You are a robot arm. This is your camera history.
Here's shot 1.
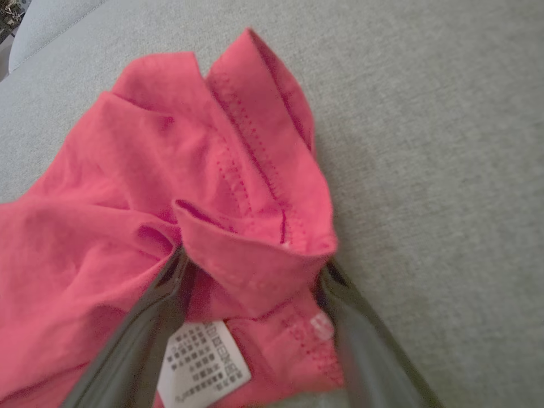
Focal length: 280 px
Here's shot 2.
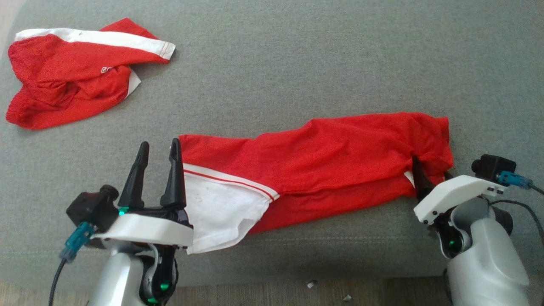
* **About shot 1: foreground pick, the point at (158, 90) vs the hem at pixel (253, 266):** hem at pixel (253, 266)
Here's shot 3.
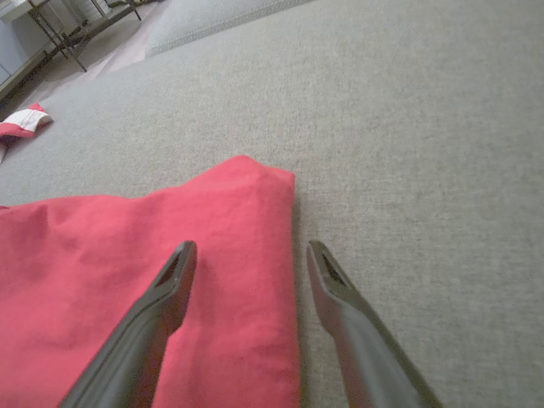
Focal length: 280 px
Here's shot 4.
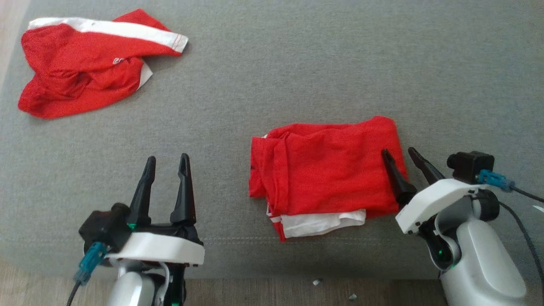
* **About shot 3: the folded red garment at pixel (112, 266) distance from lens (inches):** 4.6
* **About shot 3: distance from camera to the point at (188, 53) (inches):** 13.0
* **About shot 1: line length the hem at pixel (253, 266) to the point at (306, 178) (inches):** 1.3
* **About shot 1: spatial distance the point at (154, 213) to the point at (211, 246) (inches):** 1.4
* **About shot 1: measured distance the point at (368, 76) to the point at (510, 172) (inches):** 2.4
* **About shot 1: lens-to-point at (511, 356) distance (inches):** 3.0
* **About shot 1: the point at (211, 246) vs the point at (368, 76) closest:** point at (211, 246)
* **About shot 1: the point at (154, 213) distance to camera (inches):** 3.9
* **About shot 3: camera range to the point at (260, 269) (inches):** 4.2
